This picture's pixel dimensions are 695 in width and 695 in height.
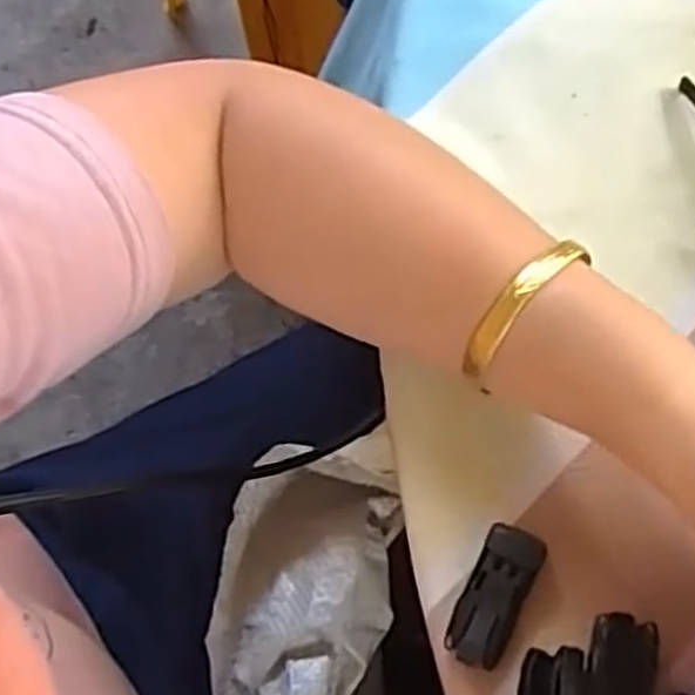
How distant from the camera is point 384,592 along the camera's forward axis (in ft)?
1.817

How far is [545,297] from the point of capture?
0.289 m

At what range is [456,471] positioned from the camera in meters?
0.330

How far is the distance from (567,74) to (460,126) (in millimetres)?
50

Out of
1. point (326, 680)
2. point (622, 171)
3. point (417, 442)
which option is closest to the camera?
point (417, 442)

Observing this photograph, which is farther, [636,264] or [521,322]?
[636,264]

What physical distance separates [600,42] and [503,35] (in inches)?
1.59

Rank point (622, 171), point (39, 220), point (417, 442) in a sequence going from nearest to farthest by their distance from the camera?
point (39, 220), point (417, 442), point (622, 171)

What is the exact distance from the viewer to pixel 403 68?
0.402m

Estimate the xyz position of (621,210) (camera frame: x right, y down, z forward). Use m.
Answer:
(0.107, -0.053, 0.365)

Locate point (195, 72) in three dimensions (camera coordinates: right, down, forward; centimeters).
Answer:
(-5.5, -10.0, 34.9)

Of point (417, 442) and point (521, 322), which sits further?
point (417, 442)

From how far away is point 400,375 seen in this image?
338 millimetres

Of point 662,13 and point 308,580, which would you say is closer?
point 662,13

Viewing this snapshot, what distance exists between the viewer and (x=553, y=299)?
0.945 feet

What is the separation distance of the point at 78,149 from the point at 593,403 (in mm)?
181

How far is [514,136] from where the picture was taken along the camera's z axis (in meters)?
0.380

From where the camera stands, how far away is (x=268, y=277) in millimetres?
352

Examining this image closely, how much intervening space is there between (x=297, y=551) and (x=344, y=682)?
83 mm

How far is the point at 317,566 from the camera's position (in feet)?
1.812

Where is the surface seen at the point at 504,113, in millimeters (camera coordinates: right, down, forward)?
(64, -95, 384)

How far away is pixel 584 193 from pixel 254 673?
333mm

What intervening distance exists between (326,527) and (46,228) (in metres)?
0.327
